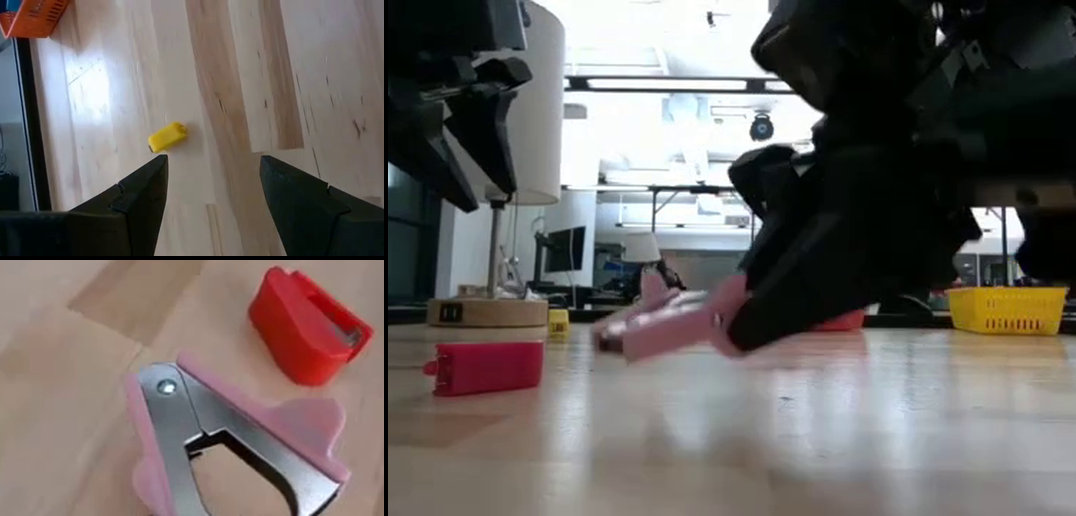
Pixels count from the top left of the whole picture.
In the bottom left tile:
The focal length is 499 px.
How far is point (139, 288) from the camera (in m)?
0.17
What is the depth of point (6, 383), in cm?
14.5
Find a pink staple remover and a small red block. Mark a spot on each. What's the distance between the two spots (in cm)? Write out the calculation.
Pink staple remover: at (173, 450), depth: about 10.7 cm
Small red block: at (312, 326), depth: about 15.4 cm
Offset in the image plane: about 5.9 cm
Depth offset = 15.4 - 10.7 = 4.7 cm
Distance = sqrt(offset in the image plane^2 + depth offset^2) = sqrt(5.9^2 + 4.7^2) = 7.5 cm
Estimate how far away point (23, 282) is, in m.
0.16
